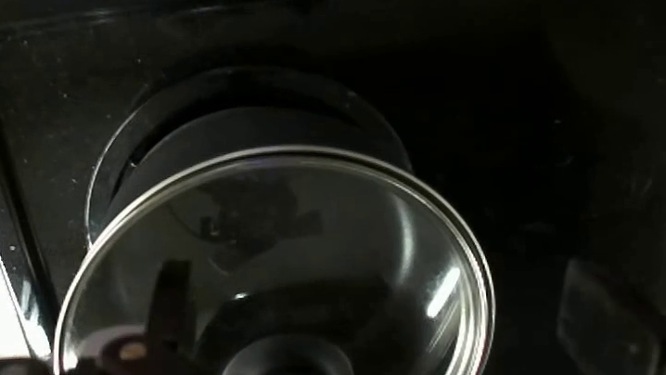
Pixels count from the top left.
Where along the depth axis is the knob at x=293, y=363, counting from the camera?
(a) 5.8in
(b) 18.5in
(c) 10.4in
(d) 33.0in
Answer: (c) 10.4in
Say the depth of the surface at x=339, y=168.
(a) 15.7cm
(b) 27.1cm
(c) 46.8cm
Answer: (b) 27.1cm
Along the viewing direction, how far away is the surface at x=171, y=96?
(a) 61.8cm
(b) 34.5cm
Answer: (b) 34.5cm
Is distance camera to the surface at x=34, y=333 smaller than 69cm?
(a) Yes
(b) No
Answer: (a) Yes
